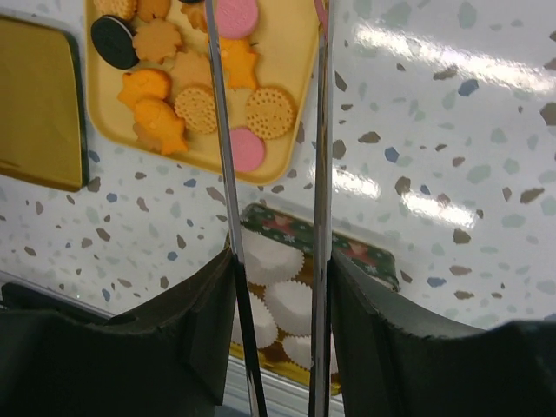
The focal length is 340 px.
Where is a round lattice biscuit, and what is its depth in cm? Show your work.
Location: (269, 108)
Endpoints: (271, 87), (271, 139)
Apparent size = 139 - 87 = 52 px
Physical size: about 4.6 cm
Distance from the camera = focal length * physical size / apparent size = 340 * 4.6 / 52 = 30.1 cm
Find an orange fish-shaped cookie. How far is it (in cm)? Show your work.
Location: (155, 116)
Endpoints: (142, 98), (183, 150)
Apparent size = sqrt((183 - 142)^2 + (150 - 98)^2) = 66 px
Physical size: about 5.9 cm
Distance from the camera = focal length * physical size / apparent size = 340 * 5.9 / 66 = 30.4 cm
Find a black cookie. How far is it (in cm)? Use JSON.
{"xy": [110, 34], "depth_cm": 30.4}
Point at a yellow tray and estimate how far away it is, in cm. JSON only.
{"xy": [284, 36], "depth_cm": 29.6}
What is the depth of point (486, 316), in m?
0.36
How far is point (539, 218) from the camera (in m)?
0.31
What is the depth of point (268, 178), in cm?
34.6
